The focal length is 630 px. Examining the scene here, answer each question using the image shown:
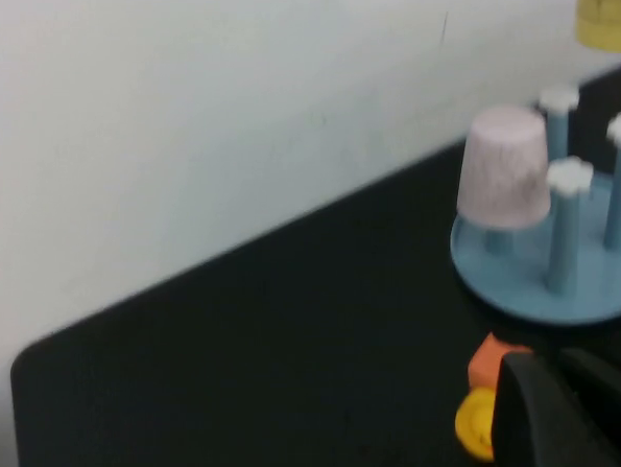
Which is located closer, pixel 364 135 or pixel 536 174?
pixel 536 174

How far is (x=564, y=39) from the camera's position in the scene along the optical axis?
75.8 cm

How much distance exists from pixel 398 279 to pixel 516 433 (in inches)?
20.63

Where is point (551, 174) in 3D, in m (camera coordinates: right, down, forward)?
(0.183, -0.045, 0.488)

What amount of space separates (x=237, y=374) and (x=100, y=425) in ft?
0.419

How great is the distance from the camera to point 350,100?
2.187 ft

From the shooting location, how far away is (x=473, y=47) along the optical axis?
2.304 ft

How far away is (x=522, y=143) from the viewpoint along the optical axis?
0.519 metres

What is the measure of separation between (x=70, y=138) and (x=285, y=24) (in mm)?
217

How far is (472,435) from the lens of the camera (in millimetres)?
475

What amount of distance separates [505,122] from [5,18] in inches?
15.86

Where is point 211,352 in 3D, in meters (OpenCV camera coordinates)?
(-0.094, 0.113, 0.603)

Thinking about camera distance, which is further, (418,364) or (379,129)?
(379,129)

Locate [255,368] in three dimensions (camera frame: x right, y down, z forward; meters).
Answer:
(-0.050, 0.123, 0.578)

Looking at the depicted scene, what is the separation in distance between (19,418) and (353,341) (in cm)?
31.8

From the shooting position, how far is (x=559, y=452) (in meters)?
0.080

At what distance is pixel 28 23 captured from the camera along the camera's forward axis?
1.602 feet

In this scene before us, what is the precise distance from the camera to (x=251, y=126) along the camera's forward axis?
629 mm

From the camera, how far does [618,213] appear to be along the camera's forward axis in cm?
57.3

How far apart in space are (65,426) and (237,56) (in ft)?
1.209
